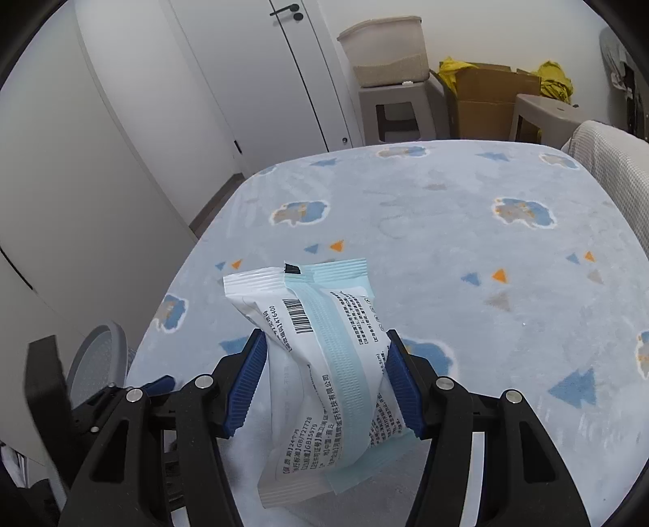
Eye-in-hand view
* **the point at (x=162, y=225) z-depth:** 68.4 cm
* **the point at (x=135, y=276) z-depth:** 60.0 cm
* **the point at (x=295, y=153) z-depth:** 146.7 cm
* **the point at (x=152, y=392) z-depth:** 16.7 cm
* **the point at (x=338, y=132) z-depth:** 127.6 cm
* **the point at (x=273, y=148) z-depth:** 146.6 cm
